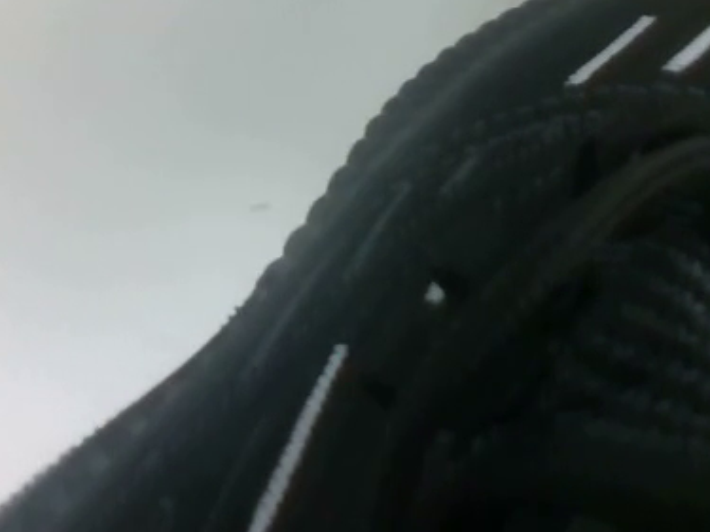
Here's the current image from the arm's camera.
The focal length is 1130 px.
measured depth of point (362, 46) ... 41.0 cm
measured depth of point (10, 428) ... 38.9 cm
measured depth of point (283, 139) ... 40.5 cm
